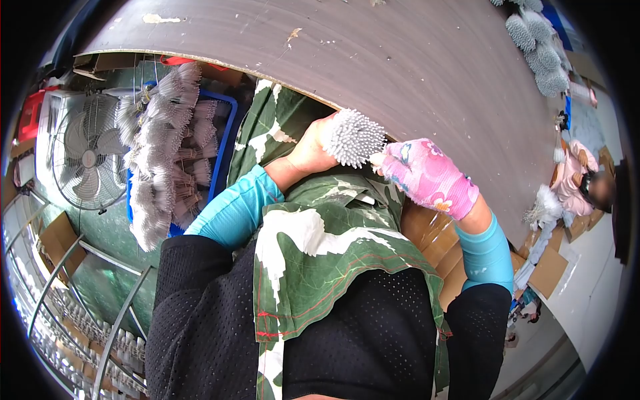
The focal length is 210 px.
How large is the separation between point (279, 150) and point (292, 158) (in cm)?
4.4

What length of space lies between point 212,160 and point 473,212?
745 mm

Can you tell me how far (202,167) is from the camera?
628 millimetres

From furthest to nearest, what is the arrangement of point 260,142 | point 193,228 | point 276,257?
1. point 260,142
2. point 193,228
3. point 276,257

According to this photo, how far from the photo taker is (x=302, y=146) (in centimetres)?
29.9

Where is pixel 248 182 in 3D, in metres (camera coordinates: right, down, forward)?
(-0.100, -0.043, 0.288)

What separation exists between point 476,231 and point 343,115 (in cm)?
21.4

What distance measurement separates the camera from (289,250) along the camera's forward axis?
178 millimetres

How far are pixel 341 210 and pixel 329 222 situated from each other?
0.030 meters

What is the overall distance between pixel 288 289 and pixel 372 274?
91 mm

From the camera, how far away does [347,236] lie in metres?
0.238

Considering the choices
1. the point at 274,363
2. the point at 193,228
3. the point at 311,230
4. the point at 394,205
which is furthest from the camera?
the point at 394,205

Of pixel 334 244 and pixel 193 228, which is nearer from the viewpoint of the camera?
pixel 334 244

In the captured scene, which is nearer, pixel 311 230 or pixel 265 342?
pixel 265 342

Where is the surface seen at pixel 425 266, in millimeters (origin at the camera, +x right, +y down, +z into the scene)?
(89, 44, 145)

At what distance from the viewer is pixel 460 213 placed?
0.583 ft

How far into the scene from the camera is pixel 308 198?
0.294m

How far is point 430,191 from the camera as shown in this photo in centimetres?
18.8

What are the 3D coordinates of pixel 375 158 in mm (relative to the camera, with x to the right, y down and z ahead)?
(69, -63, 228)

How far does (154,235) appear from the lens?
55.2 cm

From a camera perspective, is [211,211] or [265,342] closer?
[265,342]

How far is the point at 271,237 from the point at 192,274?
107 mm

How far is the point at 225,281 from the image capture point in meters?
0.179
